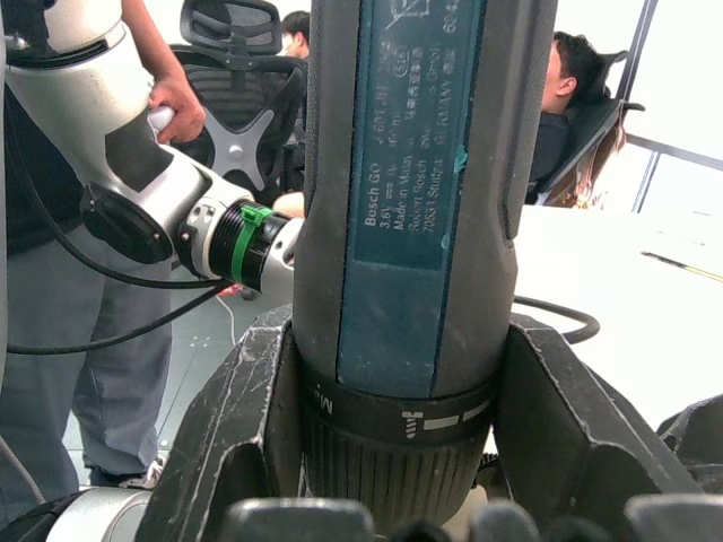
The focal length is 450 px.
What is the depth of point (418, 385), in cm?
7.0
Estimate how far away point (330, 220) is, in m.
0.07
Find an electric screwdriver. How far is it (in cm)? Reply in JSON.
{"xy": [425, 87], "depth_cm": 5.9}
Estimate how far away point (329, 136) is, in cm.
6.4
